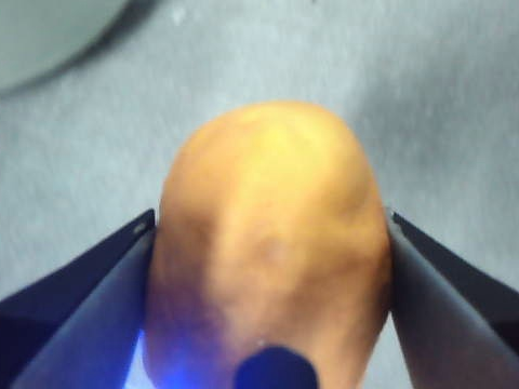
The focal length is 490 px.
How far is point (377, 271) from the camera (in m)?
0.109
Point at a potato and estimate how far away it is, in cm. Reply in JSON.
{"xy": [265, 238], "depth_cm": 9.2}
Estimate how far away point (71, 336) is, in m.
0.082
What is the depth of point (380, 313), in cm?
11.0
